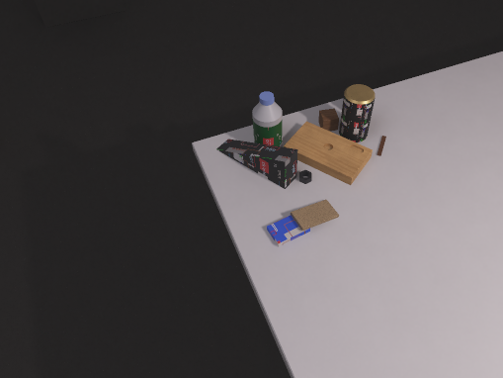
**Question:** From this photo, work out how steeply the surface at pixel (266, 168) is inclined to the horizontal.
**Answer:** Approx. 90 degrees

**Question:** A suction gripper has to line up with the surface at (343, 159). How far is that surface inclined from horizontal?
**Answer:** Approx. 0 degrees

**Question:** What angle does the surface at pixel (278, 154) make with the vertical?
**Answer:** Approx. 66 degrees

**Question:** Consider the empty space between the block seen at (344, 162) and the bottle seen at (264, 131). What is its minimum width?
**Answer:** Approx. 1.3 centimeters

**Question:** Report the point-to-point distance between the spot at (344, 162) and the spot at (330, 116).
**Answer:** Approx. 13.6 centimeters

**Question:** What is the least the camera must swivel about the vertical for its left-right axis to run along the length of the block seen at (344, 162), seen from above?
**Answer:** Approx. 36 degrees

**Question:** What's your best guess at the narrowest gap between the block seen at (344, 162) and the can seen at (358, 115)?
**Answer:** Approx. 1.1 centimeters

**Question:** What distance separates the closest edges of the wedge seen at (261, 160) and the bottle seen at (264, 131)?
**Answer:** Approx. 0.9 centimeters

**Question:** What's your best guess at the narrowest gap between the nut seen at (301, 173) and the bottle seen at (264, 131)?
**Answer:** Approx. 8.7 centimeters

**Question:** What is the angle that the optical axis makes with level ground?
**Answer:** Approx. 51 degrees

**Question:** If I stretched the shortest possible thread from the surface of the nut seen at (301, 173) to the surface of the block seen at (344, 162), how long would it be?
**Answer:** Approx. 2.4 centimeters

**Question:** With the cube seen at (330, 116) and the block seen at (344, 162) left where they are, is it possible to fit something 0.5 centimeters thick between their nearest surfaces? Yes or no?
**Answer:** Yes

